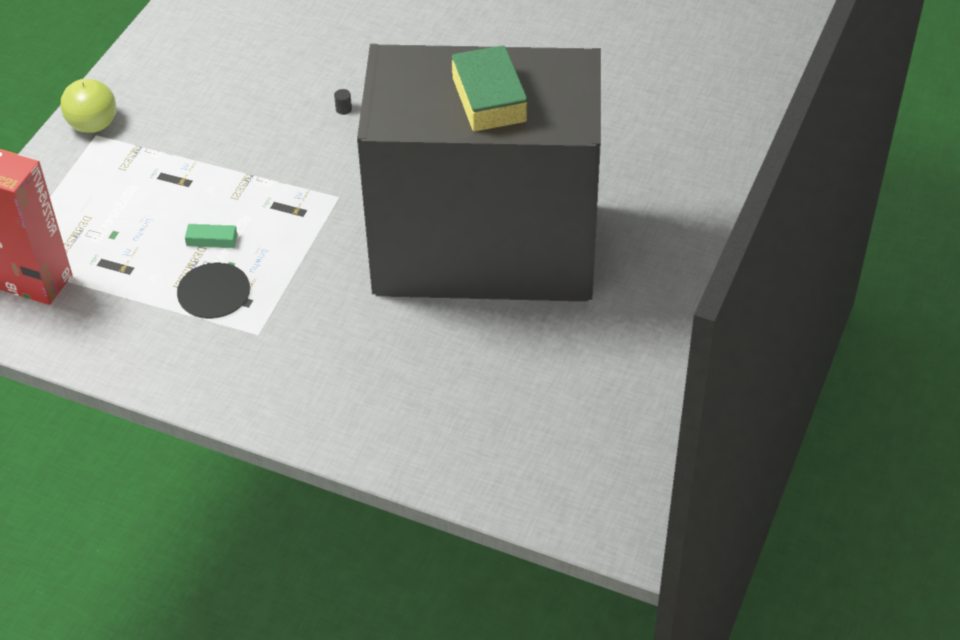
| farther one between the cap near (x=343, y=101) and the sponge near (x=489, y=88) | The cap. |
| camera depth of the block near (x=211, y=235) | 229 centimetres. |
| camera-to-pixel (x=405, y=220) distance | 213 centimetres. |
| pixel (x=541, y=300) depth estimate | 223 centimetres. |
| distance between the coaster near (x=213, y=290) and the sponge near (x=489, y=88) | 49 centimetres. |
